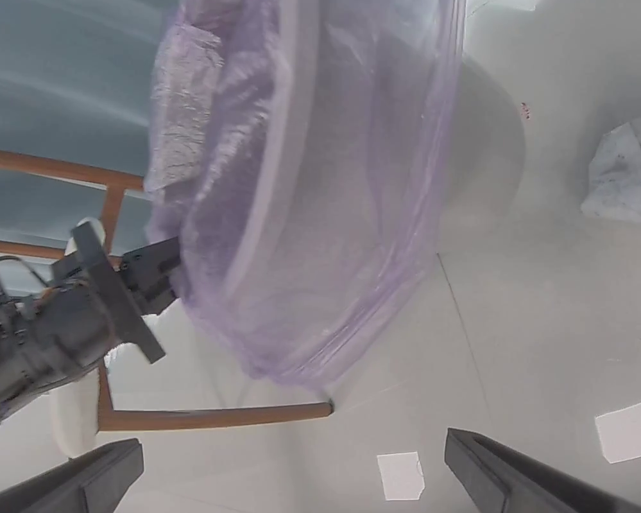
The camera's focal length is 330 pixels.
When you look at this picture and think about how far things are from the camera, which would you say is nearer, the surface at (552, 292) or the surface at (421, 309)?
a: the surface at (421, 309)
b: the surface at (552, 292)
b: the surface at (552, 292)
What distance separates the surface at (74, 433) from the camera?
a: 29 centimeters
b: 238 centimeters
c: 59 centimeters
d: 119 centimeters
a: 29 centimeters
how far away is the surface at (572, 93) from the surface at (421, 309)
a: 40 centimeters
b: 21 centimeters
a: 40 centimeters
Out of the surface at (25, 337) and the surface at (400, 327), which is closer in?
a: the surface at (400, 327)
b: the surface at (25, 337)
b: the surface at (25, 337)
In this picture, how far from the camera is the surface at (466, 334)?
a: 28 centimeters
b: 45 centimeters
b: 45 centimeters
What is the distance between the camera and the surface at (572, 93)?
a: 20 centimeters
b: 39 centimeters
b: 39 centimeters
